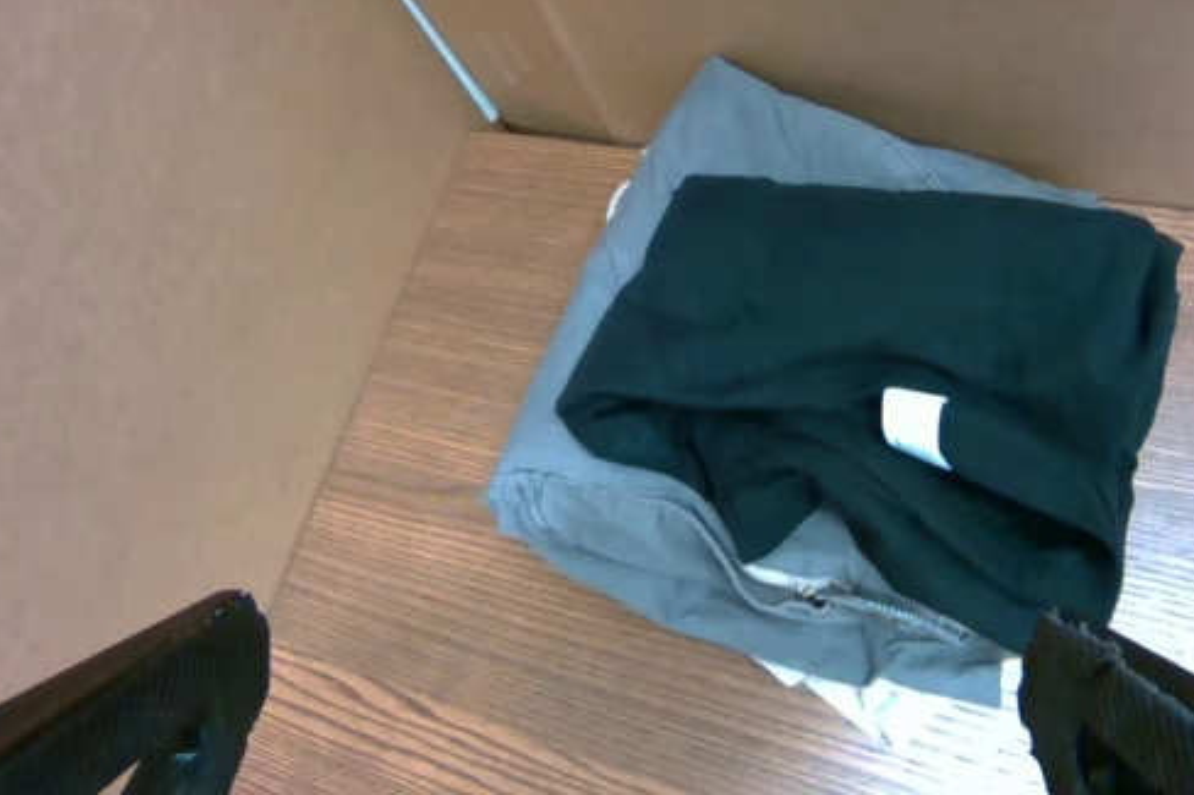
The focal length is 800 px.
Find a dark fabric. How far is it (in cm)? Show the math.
Pixel: (818, 294)
Opposite edges: (595, 333), (1139, 446)
Size in pixels = √((1139 - 595)² + (446 - 333)²) = 556 px
Real size ≈ 23.4 cm
Depth = focal length · real size / size in pixels = 800 · 23.4 / 556 = 33.7 cm
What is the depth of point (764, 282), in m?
0.362
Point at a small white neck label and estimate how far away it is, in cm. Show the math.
Pixel: (908, 407)
Opposite edges: (916, 392), (916, 456)
Size in pixels = 456 - 392 = 64 px
Real size ≈ 2.6 cm
Depth = focal length · real size / size in pixels = 800 · 2.6 / 64 = 32.5 cm
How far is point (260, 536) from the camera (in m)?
0.488
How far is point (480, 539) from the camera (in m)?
0.480
